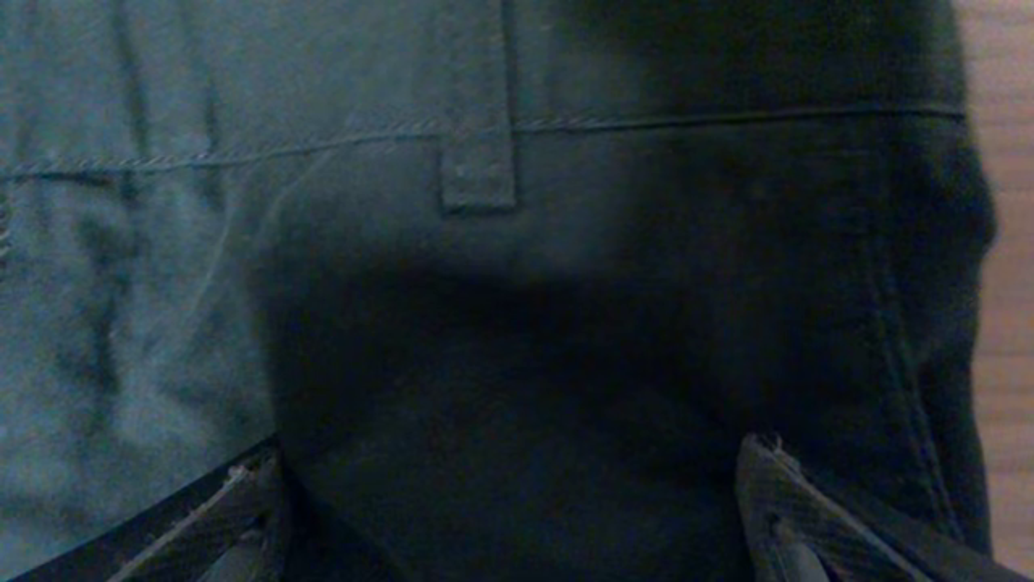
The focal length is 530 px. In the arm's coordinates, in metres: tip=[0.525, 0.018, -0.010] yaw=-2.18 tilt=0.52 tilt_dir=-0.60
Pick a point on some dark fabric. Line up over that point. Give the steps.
Dark fabric: pixel (514, 364)
Going straight down, the gripper lands at: (511, 476)
Gap right in the picture ≈ 0.001 m
Gap up in the picture ≈ 0.021 m
Picture right, in the arm's axes = (cos(yaw), sin(yaw)) = (cos(-2.18), sin(-2.18)) = (-0.572, -0.820)
Picture up, in the arm's axes = (-sin(yaw), cos(yaw)) = (0.820, -0.572)
Move = gap right × picture right + gap up × picture up = 0.001 × (-0.572, -0.820) + 0.021 × (0.820, -0.572) = (0.017, -0.013) m
Target = tip + move = (0.525, 0.018) + (0.017, -0.013) = (0.542, 0.005) m
Length of the move = √(0.017² + (-0.013)²) = 0.021 m
Already lined up (within 0.02 m)? 0.021 ≥ 0.02, so no
